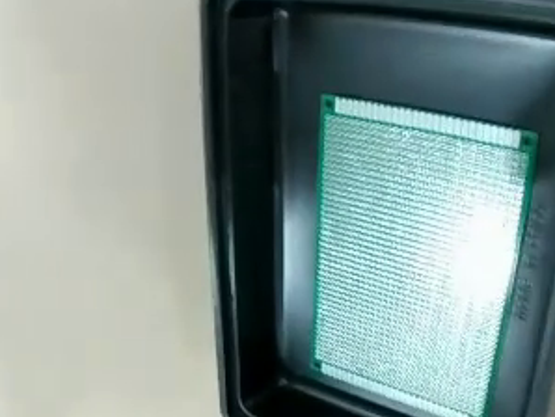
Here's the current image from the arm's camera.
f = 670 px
Estimate the real-world distance between the board at pixel (421,261) and the black tray at pixel (252,205). Give it in millimetres. Tell me briefly. -> About 68 mm.
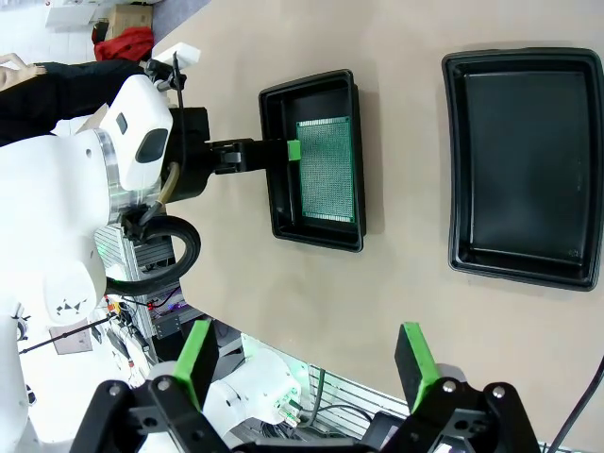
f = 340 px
Estimate the real-world distance between the green speckled BCB at pixel (327,170) and the spot at (60,361). Give it in millimetres. Tell me briefly. -> About 3016 mm.
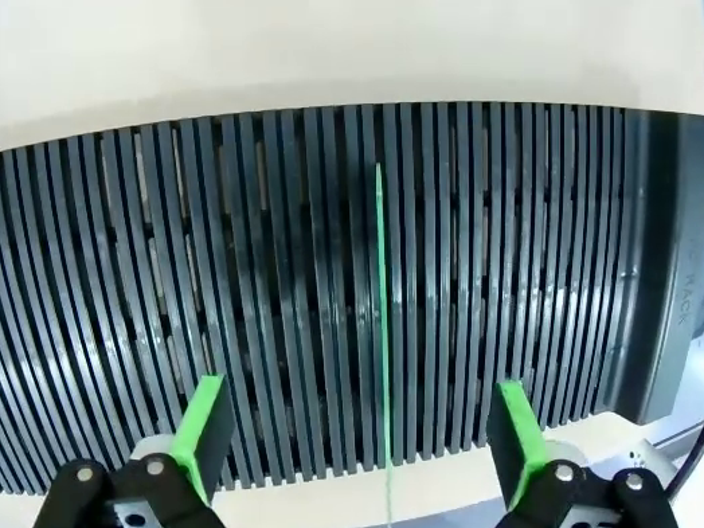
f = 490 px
Estimate the real-world distance between the spot at (16,195) and the thin pale green circuit board at pixel (383,324). Give it in millimetres. Tell me briefly. -> About 167 mm.
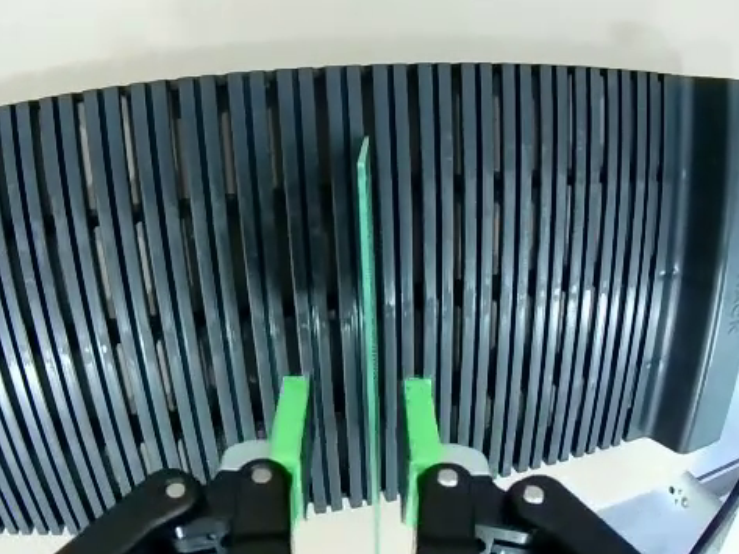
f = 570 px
Estimate the real-world distance between the long black slotted rack at pixel (83,277) and the spot at (430,546). Give it in millimetres. Tell me briefly. -> About 145 mm.
